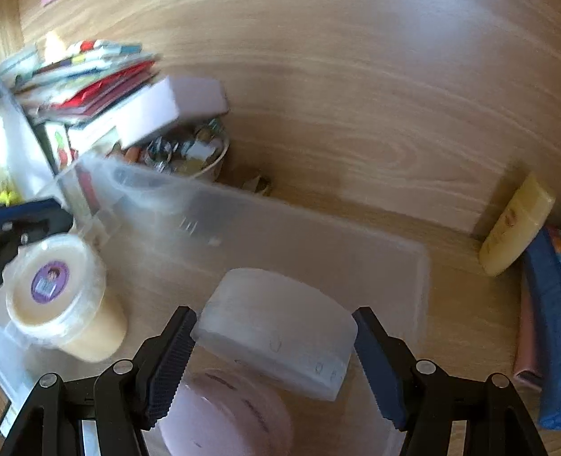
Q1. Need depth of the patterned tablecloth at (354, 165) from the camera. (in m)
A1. not in frame

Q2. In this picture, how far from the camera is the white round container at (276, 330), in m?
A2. 0.08 metres

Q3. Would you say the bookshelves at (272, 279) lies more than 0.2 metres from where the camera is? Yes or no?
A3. no bookshelves in this image

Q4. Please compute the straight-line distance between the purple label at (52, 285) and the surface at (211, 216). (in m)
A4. 0.11 metres

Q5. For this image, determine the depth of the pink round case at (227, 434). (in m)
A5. 0.08 metres

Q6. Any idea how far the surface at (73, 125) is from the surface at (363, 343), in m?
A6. 0.25 metres

